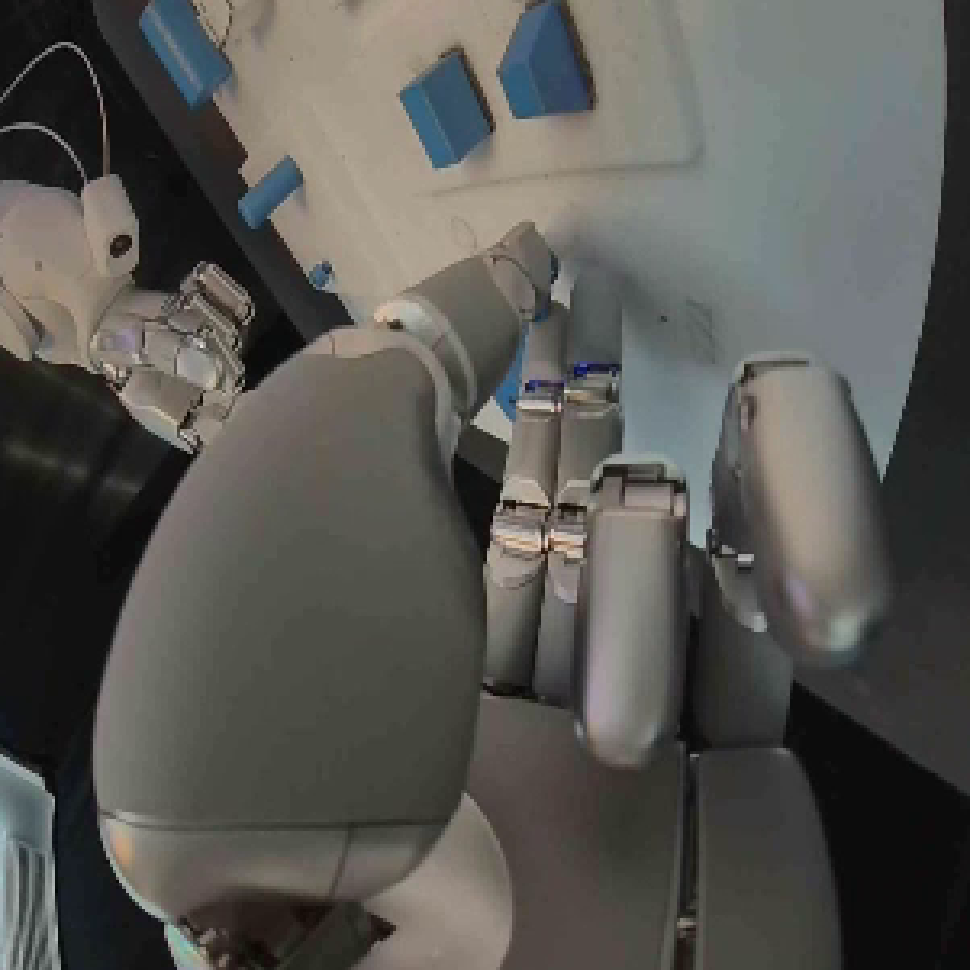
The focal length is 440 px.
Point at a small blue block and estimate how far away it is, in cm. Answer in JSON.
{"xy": [446, 114], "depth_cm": 10.8}
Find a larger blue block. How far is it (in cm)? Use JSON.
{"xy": [172, 27], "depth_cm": 18.1}
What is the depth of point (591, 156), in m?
0.102
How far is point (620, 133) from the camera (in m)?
0.092
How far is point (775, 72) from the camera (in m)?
0.061
